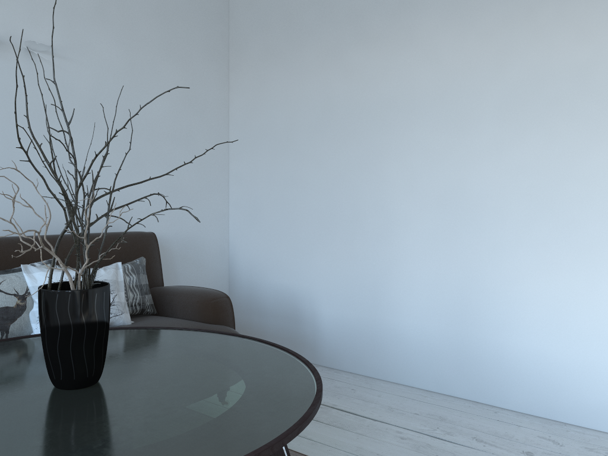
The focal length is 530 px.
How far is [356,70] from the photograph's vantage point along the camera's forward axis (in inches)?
118

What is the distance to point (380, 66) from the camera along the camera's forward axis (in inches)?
114

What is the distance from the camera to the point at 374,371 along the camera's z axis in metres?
3.02

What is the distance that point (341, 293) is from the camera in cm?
313

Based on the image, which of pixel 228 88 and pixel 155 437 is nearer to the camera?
pixel 155 437

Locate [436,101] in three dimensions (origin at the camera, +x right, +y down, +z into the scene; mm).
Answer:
(686, -703, 2723)

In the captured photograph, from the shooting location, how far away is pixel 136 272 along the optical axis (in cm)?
257

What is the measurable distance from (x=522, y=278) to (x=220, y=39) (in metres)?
2.43

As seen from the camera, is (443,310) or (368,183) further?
(368,183)

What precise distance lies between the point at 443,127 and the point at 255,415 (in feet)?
6.43

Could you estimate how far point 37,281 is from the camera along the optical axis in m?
2.11

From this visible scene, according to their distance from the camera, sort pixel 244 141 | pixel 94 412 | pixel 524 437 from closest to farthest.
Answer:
pixel 94 412
pixel 524 437
pixel 244 141

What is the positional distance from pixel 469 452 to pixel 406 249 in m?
1.10

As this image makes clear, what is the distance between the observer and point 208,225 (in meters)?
3.51

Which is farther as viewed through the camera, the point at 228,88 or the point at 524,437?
the point at 228,88

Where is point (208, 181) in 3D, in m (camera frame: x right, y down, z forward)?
(-0.63, -0.37, 3.50)

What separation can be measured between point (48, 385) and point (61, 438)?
369 millimetres

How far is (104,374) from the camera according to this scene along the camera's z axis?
1508 millimetres

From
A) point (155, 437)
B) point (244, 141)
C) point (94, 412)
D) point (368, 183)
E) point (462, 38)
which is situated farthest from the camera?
point (244, 141)

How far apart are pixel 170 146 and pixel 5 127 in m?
0.96

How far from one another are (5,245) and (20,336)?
553 millimetres

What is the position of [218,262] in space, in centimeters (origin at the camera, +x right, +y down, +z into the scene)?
(-58, 17, 360)

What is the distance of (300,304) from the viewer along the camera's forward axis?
3.32 m
